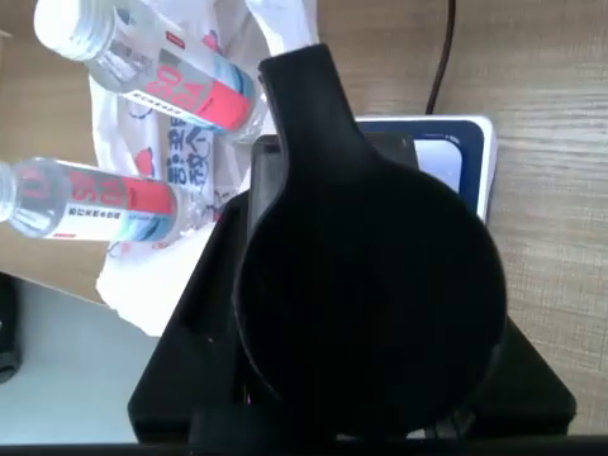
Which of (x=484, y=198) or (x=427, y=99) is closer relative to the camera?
(x=484, y=198)

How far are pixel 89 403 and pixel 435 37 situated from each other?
53.98 inches

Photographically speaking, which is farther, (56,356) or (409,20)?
(56,356)

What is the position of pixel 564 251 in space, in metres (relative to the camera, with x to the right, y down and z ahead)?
(0.161, 0.014, 0.262)

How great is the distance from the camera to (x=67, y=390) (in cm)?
126.5

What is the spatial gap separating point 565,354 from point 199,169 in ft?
1.07

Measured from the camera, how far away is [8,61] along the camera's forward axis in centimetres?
50.0

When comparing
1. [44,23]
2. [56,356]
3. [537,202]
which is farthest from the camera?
[56,356]

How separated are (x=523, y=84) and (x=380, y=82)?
0.330 ft

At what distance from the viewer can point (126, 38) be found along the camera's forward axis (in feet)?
0.74

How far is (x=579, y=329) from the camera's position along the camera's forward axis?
10.13 inches

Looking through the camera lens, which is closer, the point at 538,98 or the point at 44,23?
the point at 44,23

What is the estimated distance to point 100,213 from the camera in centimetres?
29.1

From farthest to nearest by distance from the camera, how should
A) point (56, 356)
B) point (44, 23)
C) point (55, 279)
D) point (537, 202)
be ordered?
point (56, 356)
point (55, 279)
point (537, 202)
point (44, 23)

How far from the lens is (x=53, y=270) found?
45.9cm

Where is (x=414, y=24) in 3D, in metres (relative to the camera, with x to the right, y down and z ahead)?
(0.085, -0.157, 0.320)

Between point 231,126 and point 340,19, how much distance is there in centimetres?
12.4

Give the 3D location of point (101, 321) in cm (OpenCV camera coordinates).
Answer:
(-61.5, 28.3, 122.1)

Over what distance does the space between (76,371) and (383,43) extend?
4.424 ft

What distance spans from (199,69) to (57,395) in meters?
1.40

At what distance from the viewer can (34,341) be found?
132.8cm

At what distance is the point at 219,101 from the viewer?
30.1 centimetres

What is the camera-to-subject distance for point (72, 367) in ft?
4.14
